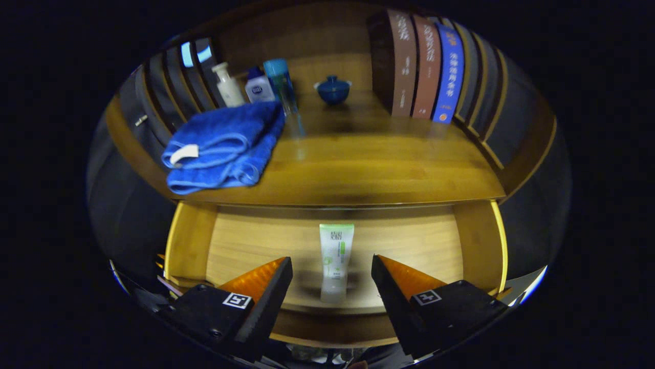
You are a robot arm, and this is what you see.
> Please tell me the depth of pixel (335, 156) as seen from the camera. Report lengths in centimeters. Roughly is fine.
21
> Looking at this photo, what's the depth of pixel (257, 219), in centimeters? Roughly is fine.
29
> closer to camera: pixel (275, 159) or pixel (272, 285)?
pixel (272, 285)
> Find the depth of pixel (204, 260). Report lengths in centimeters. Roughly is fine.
24
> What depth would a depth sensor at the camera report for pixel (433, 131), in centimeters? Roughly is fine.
22
